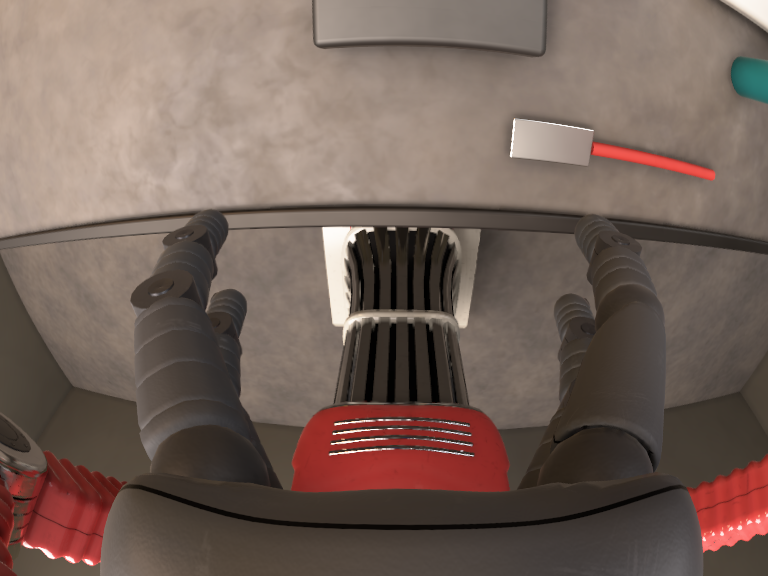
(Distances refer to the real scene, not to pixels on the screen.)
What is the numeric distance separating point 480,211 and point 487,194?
0.022 m

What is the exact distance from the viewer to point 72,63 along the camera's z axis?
0.934 feet

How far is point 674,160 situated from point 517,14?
276mm

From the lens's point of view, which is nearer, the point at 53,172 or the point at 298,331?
the point at 53,172

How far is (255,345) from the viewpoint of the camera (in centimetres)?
153.3

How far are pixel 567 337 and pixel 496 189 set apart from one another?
30.3cm

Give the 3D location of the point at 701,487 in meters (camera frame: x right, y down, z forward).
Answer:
(0.349, 0.220, 0.239)

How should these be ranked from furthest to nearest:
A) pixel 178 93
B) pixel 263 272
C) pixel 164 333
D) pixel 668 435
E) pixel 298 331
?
pixel 668 435 → pixel 298 331 → pixel 263 272 → pixel 178 93 → pixel 164 333

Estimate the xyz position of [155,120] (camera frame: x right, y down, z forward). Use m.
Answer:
(-0.280, -0.205, 0.344)

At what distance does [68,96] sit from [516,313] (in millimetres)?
1493

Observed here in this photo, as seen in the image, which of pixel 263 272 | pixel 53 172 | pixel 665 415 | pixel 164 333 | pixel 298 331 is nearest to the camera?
pixel 164 333

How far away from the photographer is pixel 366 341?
69.4 centimetres

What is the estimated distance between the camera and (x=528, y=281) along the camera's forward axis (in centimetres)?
129.2

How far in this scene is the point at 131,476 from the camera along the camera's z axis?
57.66 inches

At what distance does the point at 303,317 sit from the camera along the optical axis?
1.428 m

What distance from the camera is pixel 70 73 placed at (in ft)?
0.958

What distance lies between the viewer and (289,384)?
5.474 feet

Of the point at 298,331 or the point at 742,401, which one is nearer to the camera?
the point at 298,331

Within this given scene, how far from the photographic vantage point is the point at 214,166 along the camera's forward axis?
1.248ft

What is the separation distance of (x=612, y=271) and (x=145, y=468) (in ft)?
7.403

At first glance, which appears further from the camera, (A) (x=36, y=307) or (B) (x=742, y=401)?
(B) (x=742, y=401)

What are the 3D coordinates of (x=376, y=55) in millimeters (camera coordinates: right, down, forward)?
(-8, -236, 311)

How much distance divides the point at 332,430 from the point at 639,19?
68.4 centimetres
